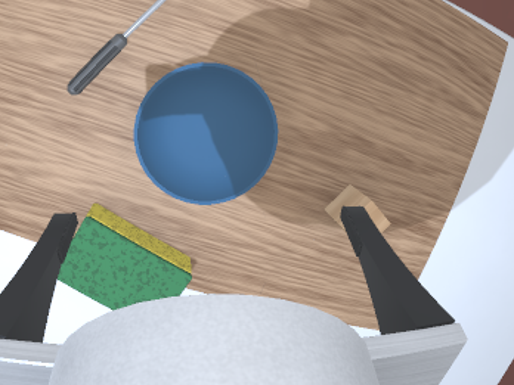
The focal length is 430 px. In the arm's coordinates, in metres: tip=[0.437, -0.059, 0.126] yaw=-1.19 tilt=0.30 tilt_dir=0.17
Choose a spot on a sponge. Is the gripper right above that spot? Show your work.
Sponge: at (121, 263)
Going straight down, the gripper lands at: (189, 123)
Gap right in the image ≈ -0.061 m
Gap up in the image ≈ -0.108 m
Image right, in the arm's axes = (cos(yaw), sin(yaw)) = (cos(-1.19), sin(-1.19)) = (0.372, -0.928)
Image up, in the arm's axes = (-sin(yaw), cos(yaw)) = (0.928, 0.372)
Move = gap right × image right + gap up × image up = -0.061 × (0.372, -0.928) + (-0.108) × (0.928, 0.372) = (-0.123, 0.016) m
New position = tip + move = (0.437, -0.059) + (-0.123, 0.016) = (0.314, -0.043) m
Length of the move = √((-0.123)² + 0.016²) = 0.124 m
Lined up (within 0.02 m)? 0.124 ≥ 0.02, so no
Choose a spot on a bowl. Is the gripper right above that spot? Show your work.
Bowl: at (206, 133)
Going straight down, the gripper lands at: (189, 123)
Gap right in the image ≈ 0.012 m
Gap up in the image ≈ -0.009 m
Image right, in the arm's axes = (cos(yaw), sin(yaw)) = (cos(-1.19), sin(-1.19)) = (0.372, -0.928)
Image up, in the arm's axes = (-sin(yaw), cos(yaw)) = (0.928, 0.372)
Move = gap right × image right + gap up × image up = 0.012 × (0.372, -0.928) + (-0.009) × (0.928, 0.372) = (-0.004, -0.014) m
New position = tip + move = (0.437, -0.059) + (-0.004, -0.014) = (0.433, -0.073) m
Length of the move = √((-0.004)² + (-0.014)²) = 0.015 m
Lined up (within 0.02 m)? 0.015 < 0.02, so yes
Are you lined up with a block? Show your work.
Block: at (356, 199)
Going straight down, the gripper lands at: (189, 123)
Gap right in the image ≈ 0.139 m
Gap up in the image ≈ -0.067 m
Image right, in the arm's axes = (cos(yaw), sin(yaw)) = (cos(-1.19), sin(-1.19)) = (0.372, -0.928)
Image up, in the arm's axes = (-sin(yaw), cos(yaw)) = (0.928, 0.372)
Move = gap right × image right + gap up × image up = 0.139 × (0.372, -0.928) + (-0.067) × (0.928, 0.372) = (-0.010, -0.154) m
New position = tip + move = (0.437, -0.059) + (-0.010, -0.154) = (0.427, -0.213) m
Length of the move = √((-0.010)² + (-0.154)²) = 0.154 m
Lined up (within 0.02 m)? 0.154 ≥ 0.02, so no
